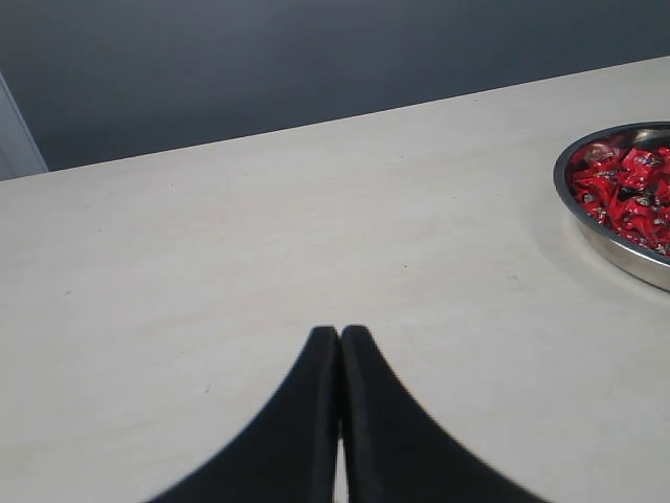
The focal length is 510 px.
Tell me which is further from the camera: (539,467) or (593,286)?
(593,286)

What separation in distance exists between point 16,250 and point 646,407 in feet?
1.793

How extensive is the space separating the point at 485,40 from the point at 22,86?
0.761m

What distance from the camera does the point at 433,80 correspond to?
0.919 meters

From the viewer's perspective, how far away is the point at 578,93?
679mm

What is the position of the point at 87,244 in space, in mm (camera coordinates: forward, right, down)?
(513, -243, 16)

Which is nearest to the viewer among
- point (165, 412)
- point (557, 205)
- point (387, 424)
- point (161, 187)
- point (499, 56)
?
point (387, 424)

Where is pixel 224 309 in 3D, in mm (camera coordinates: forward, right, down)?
(411, -87, 65)

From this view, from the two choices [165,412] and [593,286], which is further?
[593,286]

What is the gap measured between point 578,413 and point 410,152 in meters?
0.361

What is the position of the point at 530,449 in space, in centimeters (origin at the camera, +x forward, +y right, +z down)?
(28.6, 10.9, 12.1)

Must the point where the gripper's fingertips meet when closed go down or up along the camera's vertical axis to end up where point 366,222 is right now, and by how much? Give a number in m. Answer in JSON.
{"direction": "up", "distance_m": 0.037}

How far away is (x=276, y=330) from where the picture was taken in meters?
0.385

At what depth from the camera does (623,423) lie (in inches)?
11.58

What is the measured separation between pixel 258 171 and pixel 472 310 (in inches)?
12.60

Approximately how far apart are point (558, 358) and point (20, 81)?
850 millimetres

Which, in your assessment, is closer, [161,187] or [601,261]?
[601,261]

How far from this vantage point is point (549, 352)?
1.122 feet

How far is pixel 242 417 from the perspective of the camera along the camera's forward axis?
1.052 ft

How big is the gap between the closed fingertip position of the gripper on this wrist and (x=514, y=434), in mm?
220

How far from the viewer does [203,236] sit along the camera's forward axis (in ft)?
1.651

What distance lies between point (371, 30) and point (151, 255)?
0.559m

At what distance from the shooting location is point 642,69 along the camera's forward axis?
2.358ft

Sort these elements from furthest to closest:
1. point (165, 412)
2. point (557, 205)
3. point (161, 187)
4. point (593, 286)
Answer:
point (161, 187) → point (557, 205) → point (593, 286) → point (165, 412)

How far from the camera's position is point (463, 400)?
31.7 centimetres

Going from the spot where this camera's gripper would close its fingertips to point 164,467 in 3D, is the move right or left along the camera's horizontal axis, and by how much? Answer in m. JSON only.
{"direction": "left", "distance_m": 0.099}

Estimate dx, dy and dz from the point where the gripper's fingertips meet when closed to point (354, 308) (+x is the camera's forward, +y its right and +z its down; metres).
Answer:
(0.276, 0.015, 0.030)
